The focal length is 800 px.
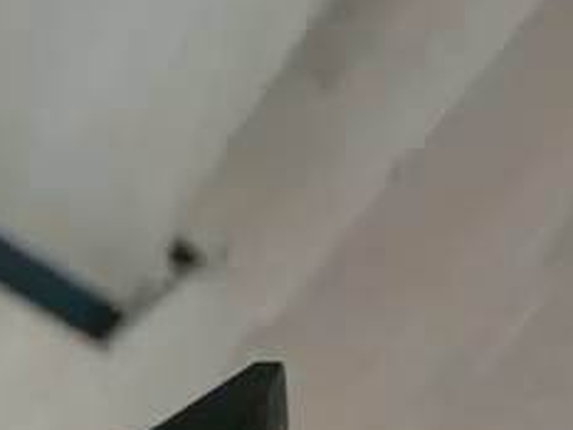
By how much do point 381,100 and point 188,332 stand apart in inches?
5.39

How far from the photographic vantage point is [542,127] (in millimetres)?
364

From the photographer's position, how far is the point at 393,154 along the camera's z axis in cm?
36.5

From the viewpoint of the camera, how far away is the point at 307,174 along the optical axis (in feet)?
1.201

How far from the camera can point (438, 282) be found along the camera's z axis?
368mm

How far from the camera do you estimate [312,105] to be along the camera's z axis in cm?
36.5

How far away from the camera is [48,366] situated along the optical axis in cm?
37.0

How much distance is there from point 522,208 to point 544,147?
3.1cm

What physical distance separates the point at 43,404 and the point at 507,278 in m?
0.219

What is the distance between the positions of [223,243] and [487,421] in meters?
0.150

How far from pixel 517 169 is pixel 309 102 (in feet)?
0.331

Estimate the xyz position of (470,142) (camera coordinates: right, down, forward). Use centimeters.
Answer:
(8.6, -3.4, 36.5)

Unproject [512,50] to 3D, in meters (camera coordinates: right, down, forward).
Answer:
(0.105, -0.076, 0.363)

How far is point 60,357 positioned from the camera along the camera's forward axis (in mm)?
370

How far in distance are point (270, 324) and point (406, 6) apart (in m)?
0.158

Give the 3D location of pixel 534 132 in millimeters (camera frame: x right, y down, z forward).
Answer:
(116, -39, 364)

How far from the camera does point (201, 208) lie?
1.205 feet

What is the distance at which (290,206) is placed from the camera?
367mm
